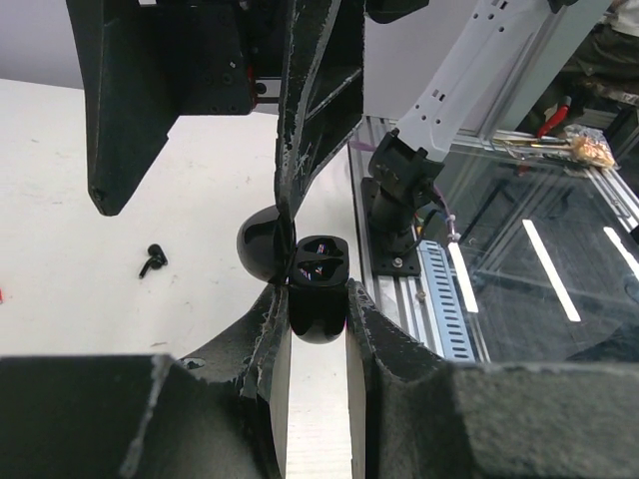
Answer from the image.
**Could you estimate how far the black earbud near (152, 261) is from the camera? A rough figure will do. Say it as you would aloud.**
Nineteen inches.

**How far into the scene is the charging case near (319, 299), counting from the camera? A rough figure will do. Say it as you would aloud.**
Five inches.

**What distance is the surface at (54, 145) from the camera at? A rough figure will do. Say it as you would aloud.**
Twenty-four inches.

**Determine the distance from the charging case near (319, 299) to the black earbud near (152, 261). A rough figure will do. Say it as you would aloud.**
Sixteen inches.

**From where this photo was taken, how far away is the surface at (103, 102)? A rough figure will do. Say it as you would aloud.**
Five inches.

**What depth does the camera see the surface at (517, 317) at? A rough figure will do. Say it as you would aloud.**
Twenty-one inches.

